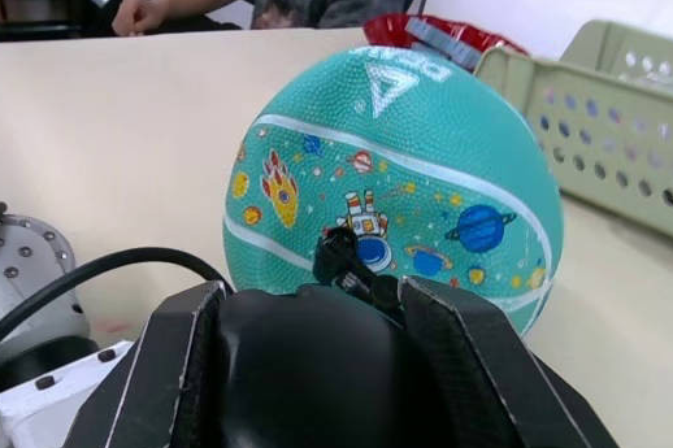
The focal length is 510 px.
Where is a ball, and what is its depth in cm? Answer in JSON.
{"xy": [385, 144], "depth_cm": 21.8}
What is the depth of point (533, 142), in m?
0.217
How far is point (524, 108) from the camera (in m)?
0.448
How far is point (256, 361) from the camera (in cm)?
7.3
